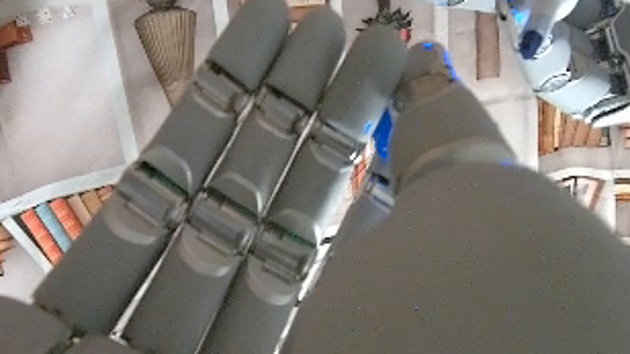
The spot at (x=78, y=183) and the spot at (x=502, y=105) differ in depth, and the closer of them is the spot at (x=78, y=183).
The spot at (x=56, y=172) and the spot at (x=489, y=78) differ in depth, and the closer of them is the spot at (x=56, y=172).
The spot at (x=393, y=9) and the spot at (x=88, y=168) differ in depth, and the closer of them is the spot at (x=88, y=168).
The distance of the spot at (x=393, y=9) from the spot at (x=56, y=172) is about 524mm.
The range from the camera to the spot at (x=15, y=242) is 516mm.
